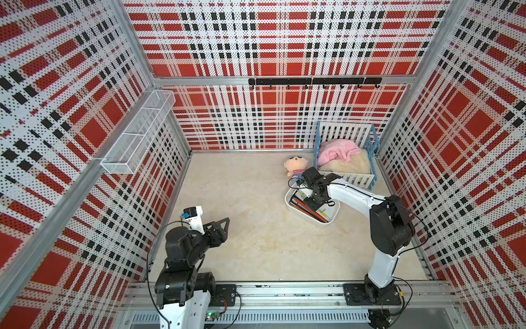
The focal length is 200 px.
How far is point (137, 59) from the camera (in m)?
0.821
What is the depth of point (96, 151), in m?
0.637
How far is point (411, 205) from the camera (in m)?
0.982
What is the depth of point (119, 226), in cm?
73.1
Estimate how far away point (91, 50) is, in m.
0.623
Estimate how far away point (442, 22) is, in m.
0.756
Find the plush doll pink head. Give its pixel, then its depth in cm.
(297, 163), 106.7 cm
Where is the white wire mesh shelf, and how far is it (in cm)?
(124, 157), 69.5 cm
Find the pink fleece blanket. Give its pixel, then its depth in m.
(330, 149), 1.009 m
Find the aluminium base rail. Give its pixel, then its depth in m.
(238, 306), 0.723 m
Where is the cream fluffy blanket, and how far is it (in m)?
(330, 151), 1.021 m
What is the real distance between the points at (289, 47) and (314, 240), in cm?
82.5
